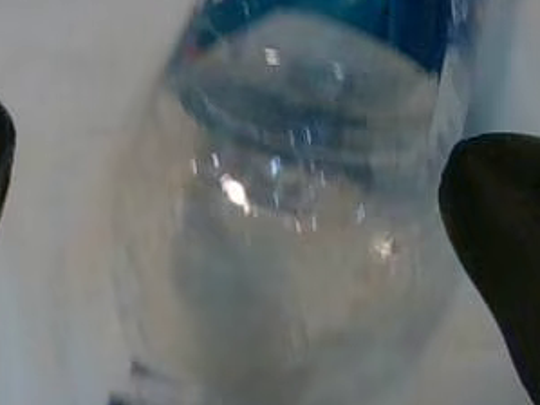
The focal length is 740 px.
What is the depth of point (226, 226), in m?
0.151
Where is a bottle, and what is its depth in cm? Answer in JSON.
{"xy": [275, 190], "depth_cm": 14.8}
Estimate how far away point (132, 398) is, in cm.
13.9
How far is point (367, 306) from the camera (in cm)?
14.1
